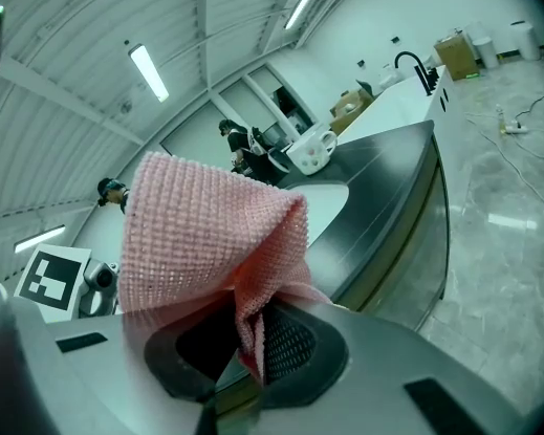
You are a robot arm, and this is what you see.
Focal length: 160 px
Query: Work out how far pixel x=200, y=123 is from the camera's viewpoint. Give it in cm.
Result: 286.0 centimetres.
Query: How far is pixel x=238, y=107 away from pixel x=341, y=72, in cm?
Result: 299.4 centimetres.
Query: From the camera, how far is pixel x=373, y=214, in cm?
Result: 19.7 centimetres.
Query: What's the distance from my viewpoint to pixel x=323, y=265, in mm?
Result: 194 millimetres.
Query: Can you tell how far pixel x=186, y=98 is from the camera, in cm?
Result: 242.6 centimetres.
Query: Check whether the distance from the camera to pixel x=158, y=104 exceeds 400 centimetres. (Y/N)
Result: N.
